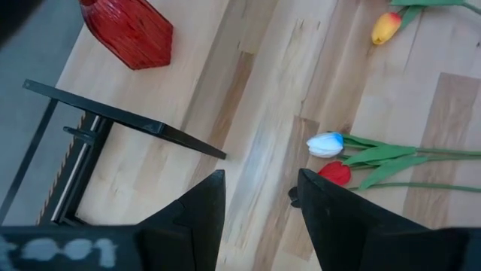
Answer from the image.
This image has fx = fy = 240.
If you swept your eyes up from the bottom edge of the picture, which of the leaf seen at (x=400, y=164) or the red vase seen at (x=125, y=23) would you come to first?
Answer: the leaf
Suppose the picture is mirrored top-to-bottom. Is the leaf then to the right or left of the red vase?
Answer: right
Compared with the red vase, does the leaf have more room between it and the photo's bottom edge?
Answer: no
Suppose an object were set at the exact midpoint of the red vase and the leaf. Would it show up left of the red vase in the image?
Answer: no
